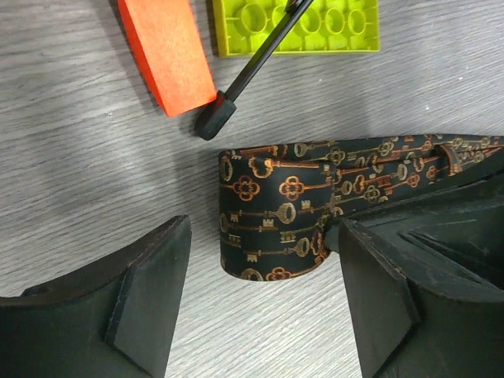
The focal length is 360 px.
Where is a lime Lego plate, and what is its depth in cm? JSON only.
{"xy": [335, 30], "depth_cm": 18.9}
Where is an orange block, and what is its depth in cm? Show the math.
Position in the image: (153, 1)
Opposite edges: (132, 52), (198, 31)
Apparent span = sqrt((198 - 132)^2 + (52 - 31)^2) = 69 px
Physical span ≈ 2.7 cm
Distance = focal length * physical span / apparent span = 360 * 2.7 / 69 = 14.1 cm
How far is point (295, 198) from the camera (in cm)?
14.8
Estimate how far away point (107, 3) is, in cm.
14.0
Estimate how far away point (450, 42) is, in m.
0.26
